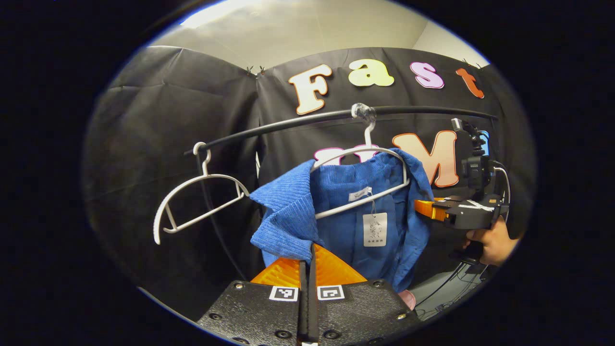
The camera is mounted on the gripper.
Along the camera's viewing axis, the spot at pixel [397, 112] is 23.2 cm out.
The distance between the lens and the blue shirt at [346, 215] is 25.0 cm.
Measured in 3D, the distance from the spot at pixel [399, 134] to the blue shirt at [346, 215] is 56.4 cm.
